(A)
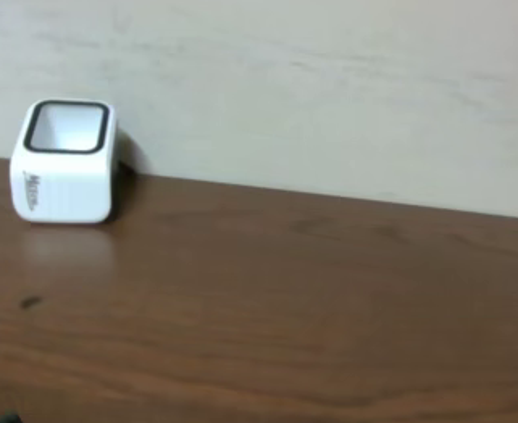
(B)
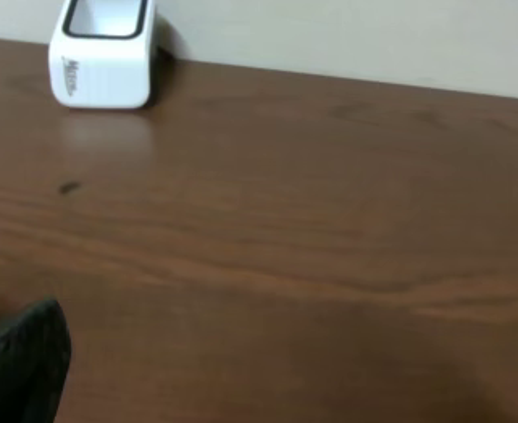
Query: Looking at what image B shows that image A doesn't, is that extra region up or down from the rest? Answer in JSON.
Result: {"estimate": "down"}
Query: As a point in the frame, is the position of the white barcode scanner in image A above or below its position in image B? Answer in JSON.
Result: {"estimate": "below"}
